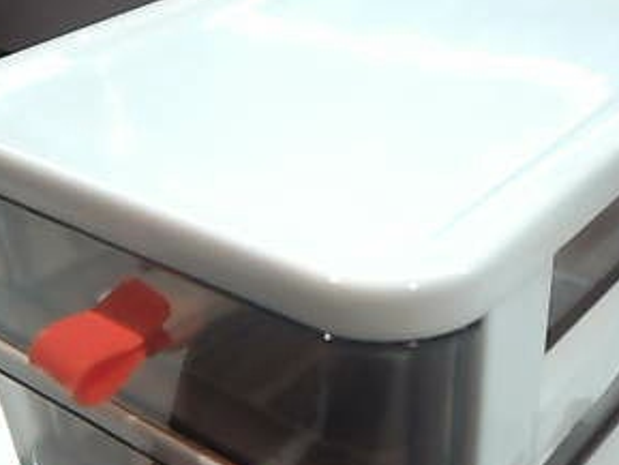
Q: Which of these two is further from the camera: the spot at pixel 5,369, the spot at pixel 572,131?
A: The spot at pixel 5,369
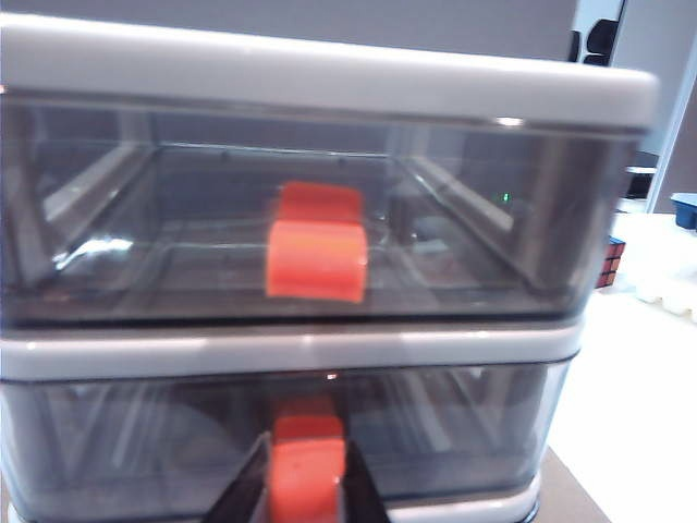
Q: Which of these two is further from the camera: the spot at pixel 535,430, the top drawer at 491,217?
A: The spot at pixel 535,430
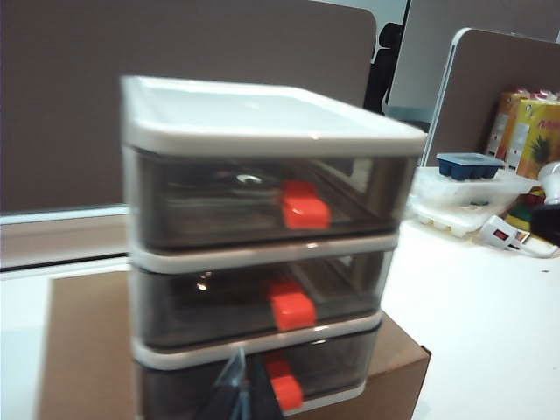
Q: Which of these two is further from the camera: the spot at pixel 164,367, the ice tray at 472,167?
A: The ice tray at 472,167
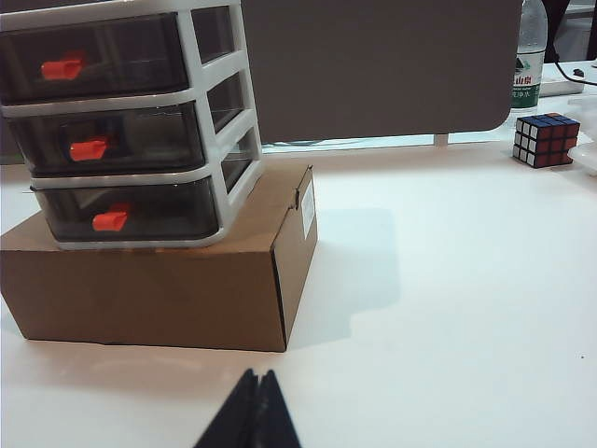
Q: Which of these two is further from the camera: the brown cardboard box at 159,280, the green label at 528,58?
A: The green label
